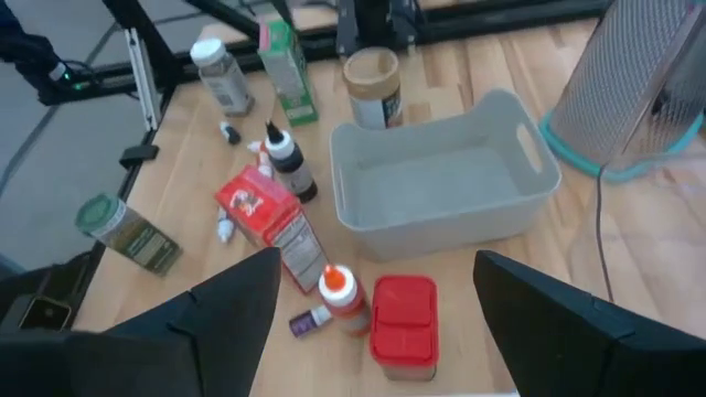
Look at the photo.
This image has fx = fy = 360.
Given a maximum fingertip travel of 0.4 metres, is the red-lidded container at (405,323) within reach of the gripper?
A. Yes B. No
A. Yes

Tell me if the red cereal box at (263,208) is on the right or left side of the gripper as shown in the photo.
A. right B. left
B. left

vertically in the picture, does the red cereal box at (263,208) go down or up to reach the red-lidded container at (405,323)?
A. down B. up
A. down

